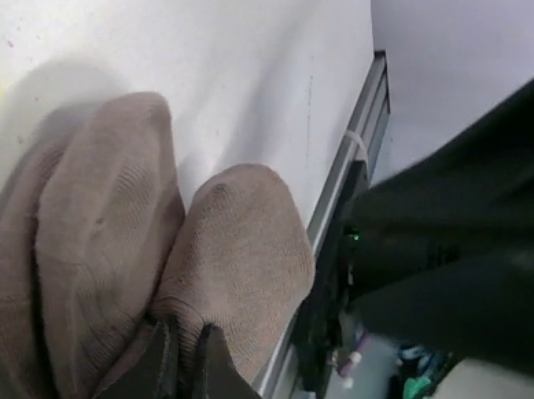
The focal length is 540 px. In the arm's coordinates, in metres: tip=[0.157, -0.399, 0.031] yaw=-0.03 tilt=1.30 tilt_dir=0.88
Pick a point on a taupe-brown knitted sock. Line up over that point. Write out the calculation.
Taupe-brown knitted sock: at (239, 270)
Spot straight below the gripper: (121, 329)
Offset right in the picture ≈ 0.010 m
Offset up in the picture ≈ 0.017 m
Picture right, in the arm's axes = (cos(yaw), sin(yaw)) = (cos(-0.03), sin(-0.03)) = (1.000, -0.030)
Picture up, in the arm's axes = (-sin(yaw), cos(yaw)) = (0.030, 1.000)
Move = offset right * picture right + offset up * picture up = 0.010 * (1.000, -0.030) + 0.017 * (0.030, 1.000) = (0.011, 0.017) m
Goal = tip + move = (0.157, -0.399) + (0.011, 0.017) = (0.168, -0.382) m
Distance to move = sqrt(0.011^2 + 0.017^2) = 0.02025 m
Lined up before the move (within 0.02 m)? 0.02025 >= 0.02, so no
